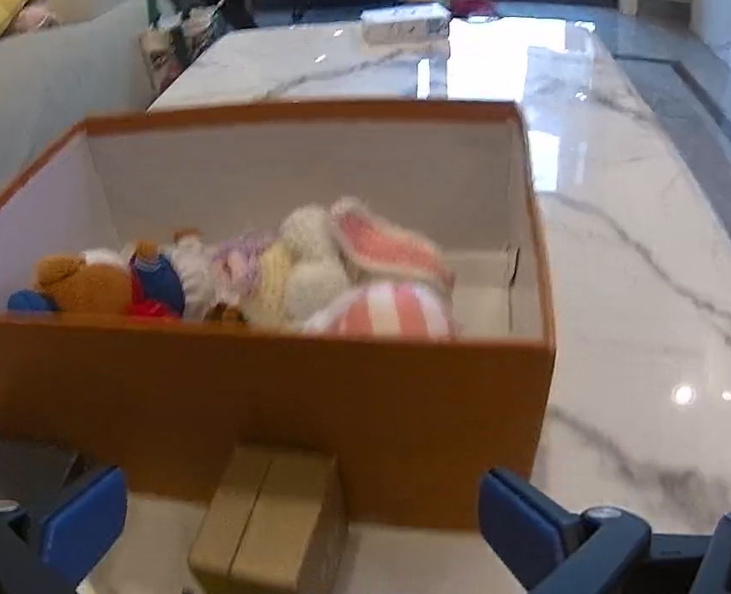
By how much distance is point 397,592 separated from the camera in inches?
9.89

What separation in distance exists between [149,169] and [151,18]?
127.8cm

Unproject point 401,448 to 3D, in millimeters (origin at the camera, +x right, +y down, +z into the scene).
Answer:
(14, 56, 233)

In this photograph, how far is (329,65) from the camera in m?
0.77

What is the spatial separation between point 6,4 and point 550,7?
2.22m

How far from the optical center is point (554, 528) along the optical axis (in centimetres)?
9.5

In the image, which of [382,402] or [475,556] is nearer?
[382,402]

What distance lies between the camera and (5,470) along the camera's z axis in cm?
27.0

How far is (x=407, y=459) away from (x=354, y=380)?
0.04 m

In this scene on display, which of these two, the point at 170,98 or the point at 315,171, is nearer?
the point at 315,171

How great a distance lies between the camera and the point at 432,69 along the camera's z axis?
2.407 ft

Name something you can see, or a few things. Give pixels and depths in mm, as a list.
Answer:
- small tan cardboard box (274, 536): 214 mm
- plush toys (231, 281): 324 mm
- open orange cardboard box (231, 404): 232 mm

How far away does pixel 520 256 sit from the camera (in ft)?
1.05

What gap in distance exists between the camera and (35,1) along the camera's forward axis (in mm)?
1343

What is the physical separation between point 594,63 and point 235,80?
458 mm

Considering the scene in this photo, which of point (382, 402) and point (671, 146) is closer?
point (382, 402)

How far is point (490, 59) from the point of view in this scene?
29.62 inches

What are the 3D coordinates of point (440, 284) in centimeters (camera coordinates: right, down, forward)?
(3.9, -0.7, 33.2)
